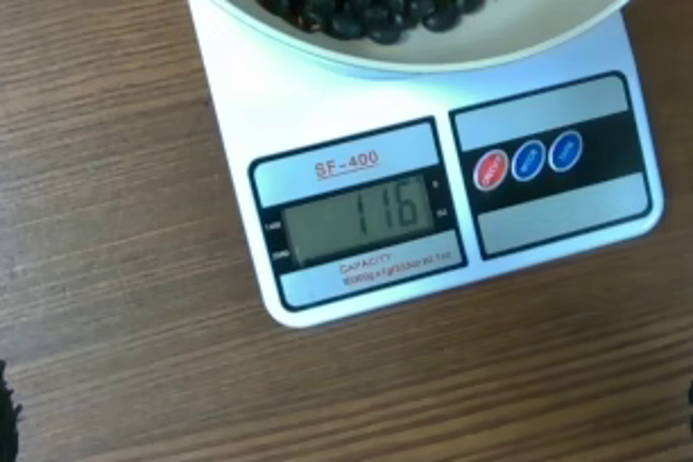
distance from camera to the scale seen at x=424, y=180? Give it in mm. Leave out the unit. 262
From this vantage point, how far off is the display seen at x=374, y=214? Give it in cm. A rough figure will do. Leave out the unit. 26
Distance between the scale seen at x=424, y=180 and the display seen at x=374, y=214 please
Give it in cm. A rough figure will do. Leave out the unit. 2
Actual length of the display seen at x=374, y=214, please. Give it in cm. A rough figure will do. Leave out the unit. 5
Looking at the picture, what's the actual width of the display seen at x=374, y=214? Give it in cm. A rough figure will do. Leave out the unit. 2
